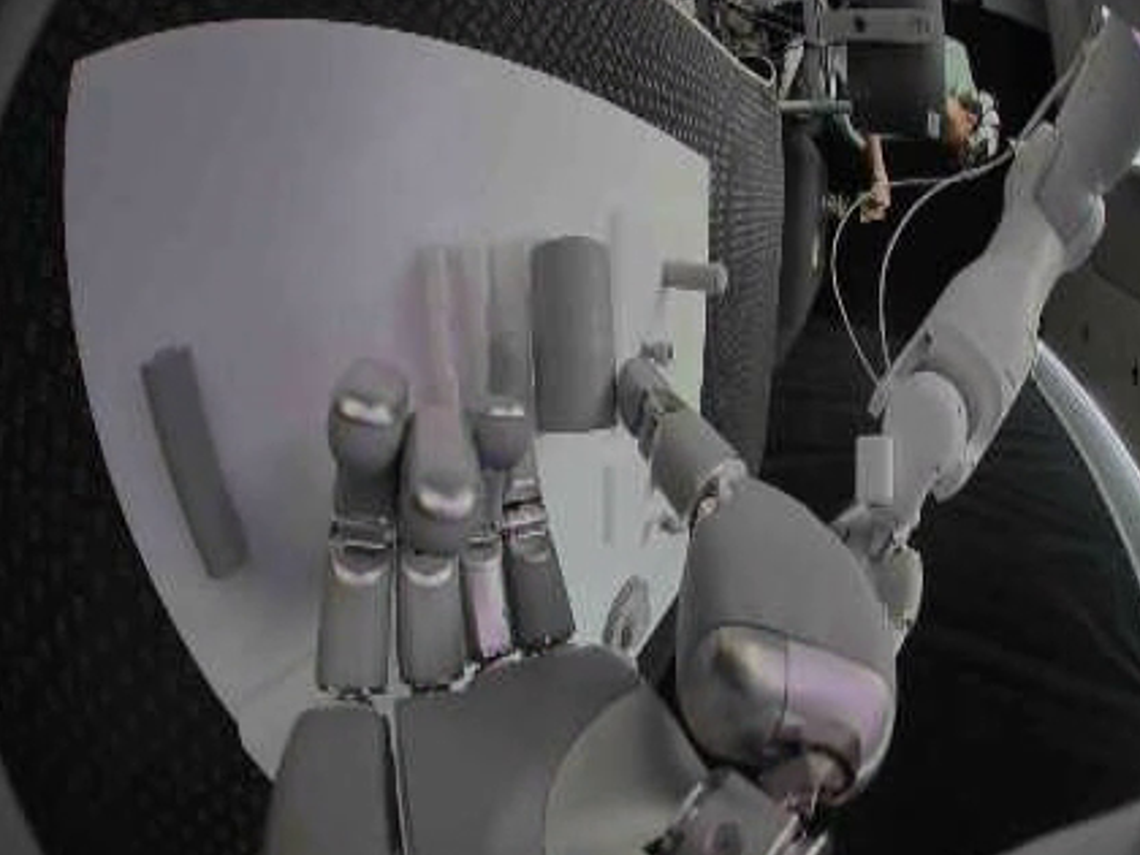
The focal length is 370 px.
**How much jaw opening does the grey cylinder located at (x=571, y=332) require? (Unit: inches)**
1.3 in

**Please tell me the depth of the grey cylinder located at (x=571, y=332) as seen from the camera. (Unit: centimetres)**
13.8 cm

